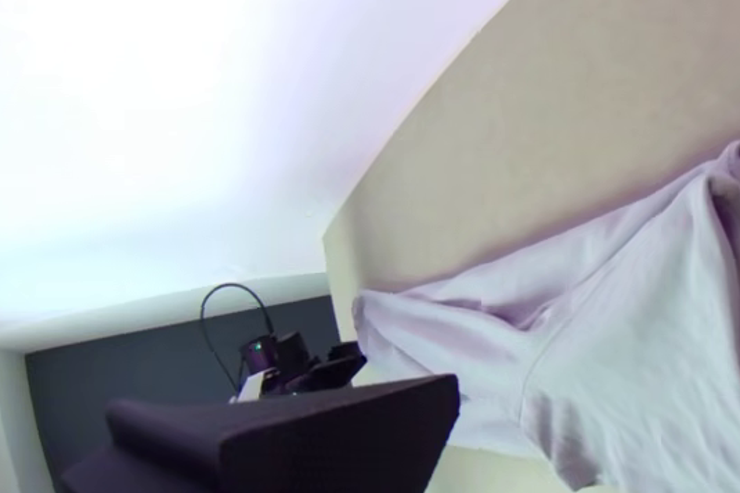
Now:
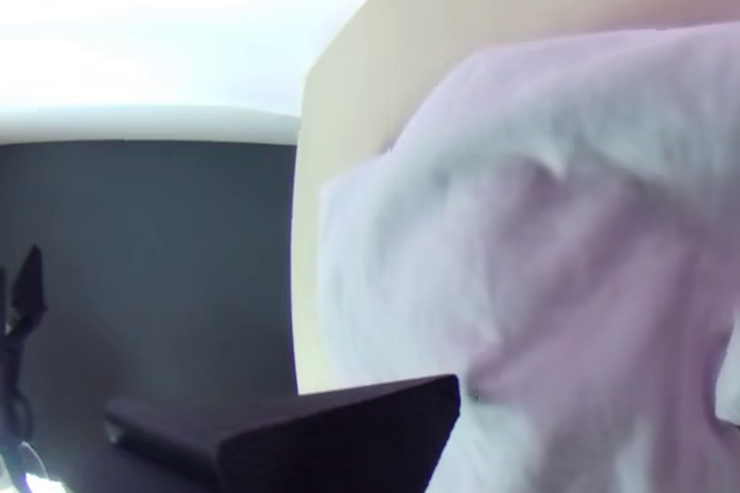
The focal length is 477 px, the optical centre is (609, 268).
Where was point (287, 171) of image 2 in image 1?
[314, 320]
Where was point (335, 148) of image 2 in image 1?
[372, 288]
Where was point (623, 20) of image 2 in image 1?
[505, 193]
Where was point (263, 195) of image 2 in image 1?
hidden
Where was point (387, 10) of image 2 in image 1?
[383, 190]
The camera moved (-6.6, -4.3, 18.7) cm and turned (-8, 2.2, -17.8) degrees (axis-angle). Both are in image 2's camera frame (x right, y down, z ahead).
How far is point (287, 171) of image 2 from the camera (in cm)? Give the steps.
In image 1: (314, 320)
Lens distortion: too large to triangulate
Depth by eye: about 136.6 cm
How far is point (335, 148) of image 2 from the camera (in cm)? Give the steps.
In image 1: (372, 288)
Lens distortion: too large to triangulate
Depth by eye: about 40.1 cm
